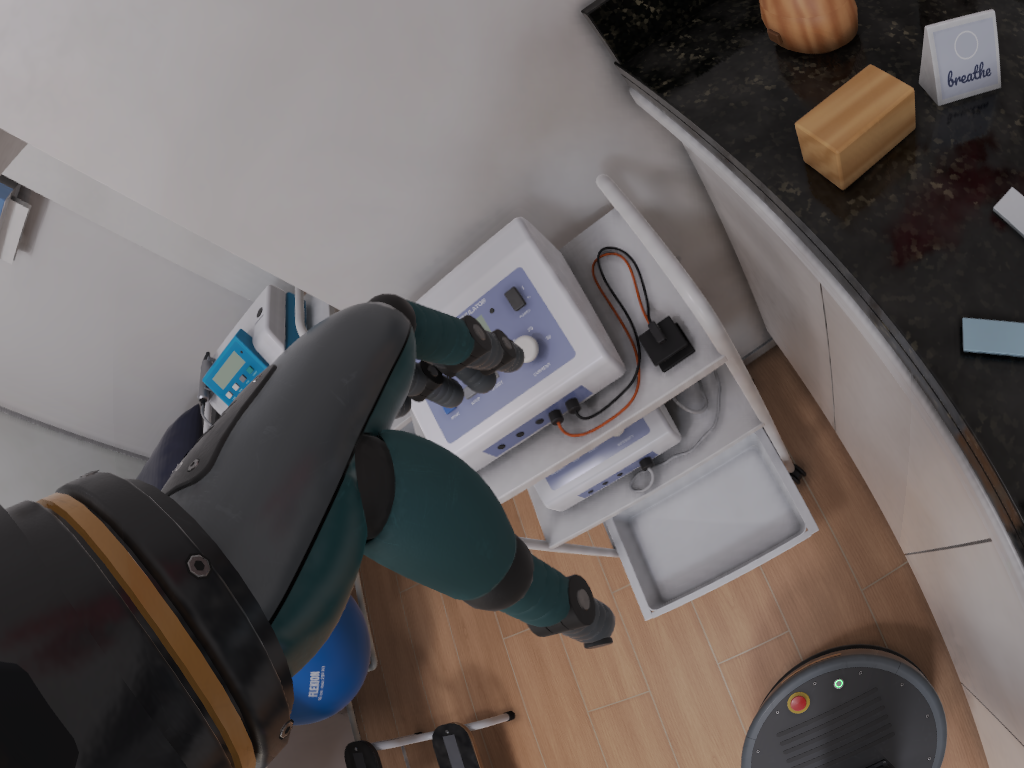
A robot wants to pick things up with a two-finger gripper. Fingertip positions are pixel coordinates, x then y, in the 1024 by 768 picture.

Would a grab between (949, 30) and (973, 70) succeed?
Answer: Yes

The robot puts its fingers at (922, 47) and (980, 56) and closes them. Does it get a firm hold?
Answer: No

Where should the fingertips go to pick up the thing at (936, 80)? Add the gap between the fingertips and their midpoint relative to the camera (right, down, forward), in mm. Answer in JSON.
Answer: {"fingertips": [[918, 53], [1001, 42]], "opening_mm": 90, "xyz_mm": [375, -281, 236]}

